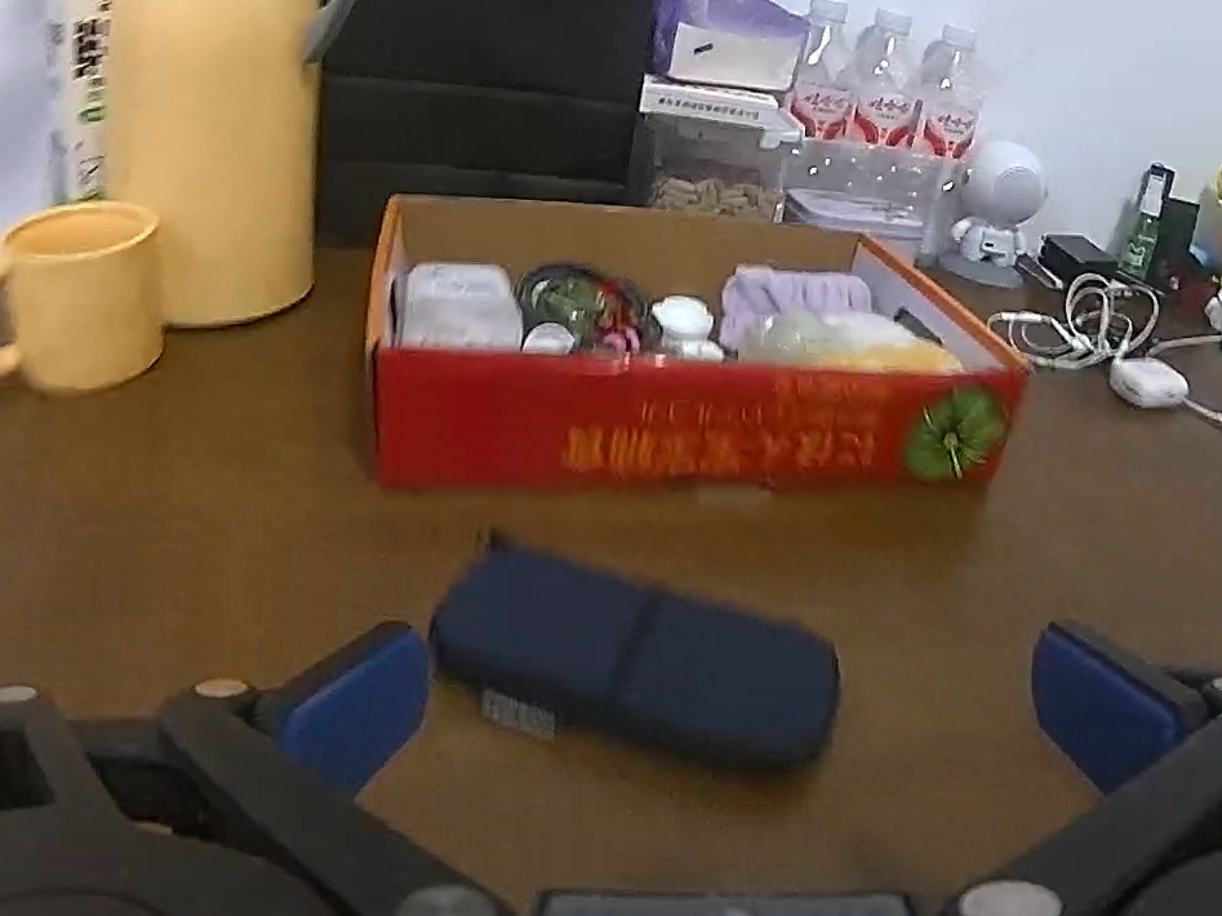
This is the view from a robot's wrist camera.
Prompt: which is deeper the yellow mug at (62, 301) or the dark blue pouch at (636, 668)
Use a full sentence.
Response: Of the yellow mug at (62, 301) and the dark blue pouch at (636, 668), the more remote from the camera is the yellow mug.

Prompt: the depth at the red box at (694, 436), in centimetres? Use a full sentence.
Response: The distance from the camera to the red box at (694, 436) is 43.7 cm.

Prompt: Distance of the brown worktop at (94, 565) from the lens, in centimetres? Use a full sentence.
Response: Measured from the camera, the brown worktop at (94, 565) is 31.9 cm away.

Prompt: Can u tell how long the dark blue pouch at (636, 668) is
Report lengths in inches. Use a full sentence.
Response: Physically, the dark blue pouch at (636, 668) is about 5.5 in in length.

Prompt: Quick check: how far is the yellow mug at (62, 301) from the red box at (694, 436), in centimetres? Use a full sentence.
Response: The direct distance between the yellow mug at (62, 301) and the red box at (694, 436) works out to 32.8 cm.

